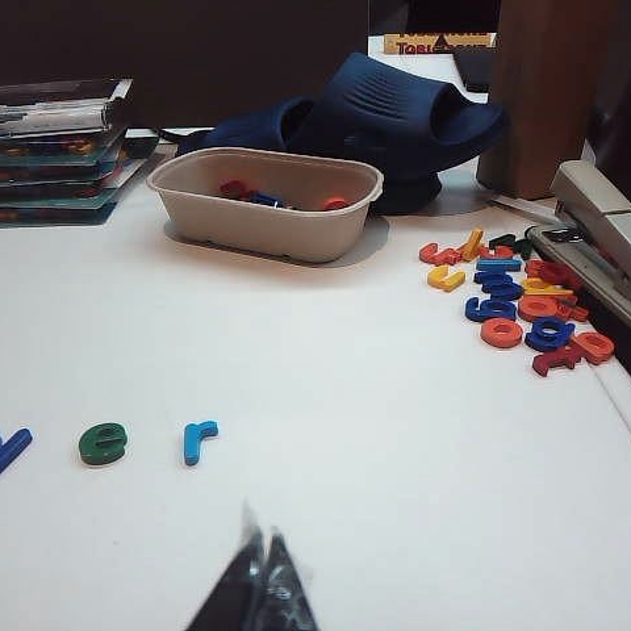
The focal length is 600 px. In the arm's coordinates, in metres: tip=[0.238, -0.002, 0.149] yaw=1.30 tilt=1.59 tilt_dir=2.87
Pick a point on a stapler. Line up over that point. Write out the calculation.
Stapler: at (623, 250)
Going straight down, the gripper lands: below the picture
Gap right in the picture ≈ 0.195 m
Gap up in the picture ≈ 0.290 m
Picture right, in the arm's axes = (cos(yaw), sin(yaw)) = (cos(1.30), sin(1.30)) = (0.267, 0.964)
Picture up, in the arm's axes = (-sin(yaw), cos(yaw)) = (-0.964, 0.267)
Move = gap right * picture right + gap up * picture up = 0.195 * (0.267, 0.964) + 0.290 * (-0.964, 0.267) = (-0.227, 0.265) m
Target = tip + move = (0.238, -0.002) + (-0.227, 0.265) = (0.011, 0.263) m
Distance to move = sqrt((-0.227)^2 + 0.265^2) = 0.349 m
Lined up to begin with (within 0.02 m)? 0.349 >= 0.02, so no
